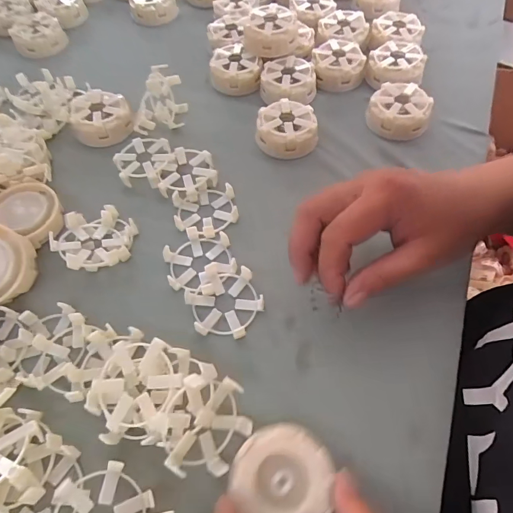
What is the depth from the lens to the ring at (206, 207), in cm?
34.8
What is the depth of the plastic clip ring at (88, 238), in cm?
32.3
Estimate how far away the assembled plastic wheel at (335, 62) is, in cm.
44.9
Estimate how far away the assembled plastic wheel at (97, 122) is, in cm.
40.7
